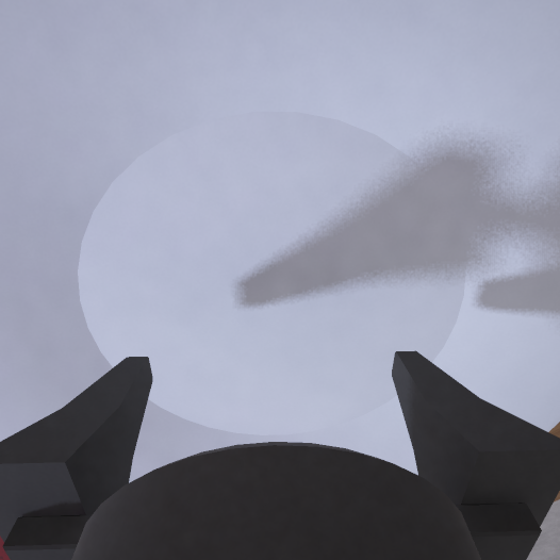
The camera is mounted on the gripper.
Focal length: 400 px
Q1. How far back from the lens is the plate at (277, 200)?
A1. Somewhere near 4.5 inches.

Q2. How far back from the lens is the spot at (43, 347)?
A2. Somewhere near 5.3 inches.

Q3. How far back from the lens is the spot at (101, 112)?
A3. Somewhere near 3.8 inches.

